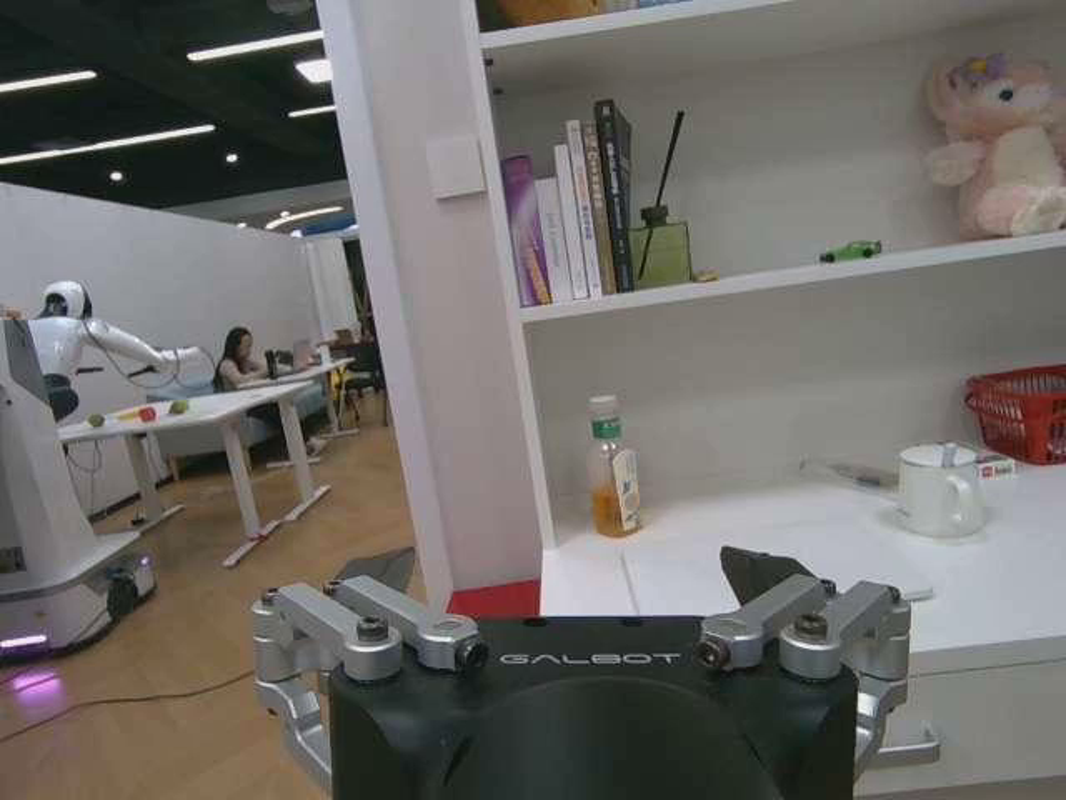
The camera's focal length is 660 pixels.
the bottle at (612, 465) size along longest axis ... 20.6cm
the bottle at (612, 465) width (real) ... 6.9cm
distance camera to the white cup ... 79.6cm
the bottle at (612, 465) depth estimate ... 93.0cm
